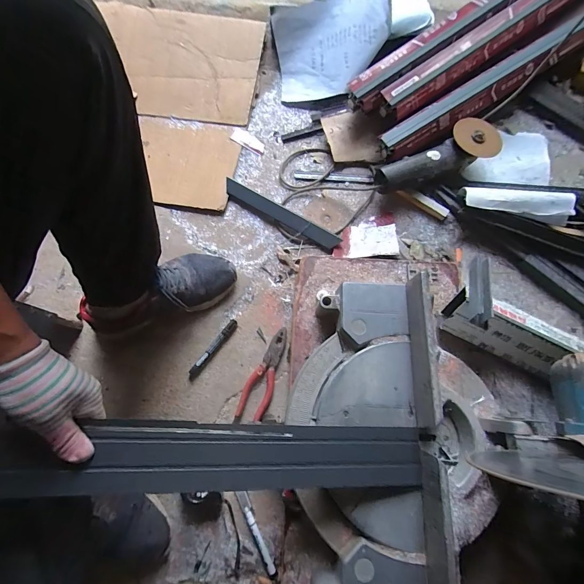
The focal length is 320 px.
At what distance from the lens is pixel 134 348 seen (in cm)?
61.7

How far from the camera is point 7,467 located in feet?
1.063

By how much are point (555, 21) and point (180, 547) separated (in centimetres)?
130.9

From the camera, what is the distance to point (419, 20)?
0.736 meters

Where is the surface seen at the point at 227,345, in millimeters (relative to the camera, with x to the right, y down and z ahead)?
(-125, 103, 619)

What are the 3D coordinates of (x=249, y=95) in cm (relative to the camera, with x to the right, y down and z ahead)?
(-10.3, -47.1, 76.6)

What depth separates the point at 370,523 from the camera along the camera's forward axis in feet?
1.427

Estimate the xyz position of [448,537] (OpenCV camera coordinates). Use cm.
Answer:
(18.6, 29.3, 38.1)

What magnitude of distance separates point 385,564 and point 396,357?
27.4 centimetres

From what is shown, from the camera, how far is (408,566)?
42.2cm

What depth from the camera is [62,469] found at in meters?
0.339

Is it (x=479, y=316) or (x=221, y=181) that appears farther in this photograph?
(x=221, y=181)

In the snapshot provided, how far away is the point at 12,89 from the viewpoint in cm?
29.9

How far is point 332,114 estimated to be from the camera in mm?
757

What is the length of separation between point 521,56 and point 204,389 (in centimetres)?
95.7

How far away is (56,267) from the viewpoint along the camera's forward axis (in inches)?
26.38

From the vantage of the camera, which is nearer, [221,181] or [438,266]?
[438,266]

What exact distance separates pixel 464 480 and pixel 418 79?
74.1 centimetres

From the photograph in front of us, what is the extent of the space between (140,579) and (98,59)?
0.704 metres

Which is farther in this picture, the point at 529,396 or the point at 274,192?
the point at 274,192

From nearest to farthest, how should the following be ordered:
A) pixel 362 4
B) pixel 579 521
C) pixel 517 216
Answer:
pixel 579 521, pixel 517 216, pixel 362 4

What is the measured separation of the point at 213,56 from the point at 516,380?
3.189ft

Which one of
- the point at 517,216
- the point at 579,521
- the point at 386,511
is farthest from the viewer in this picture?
the point at 517,216
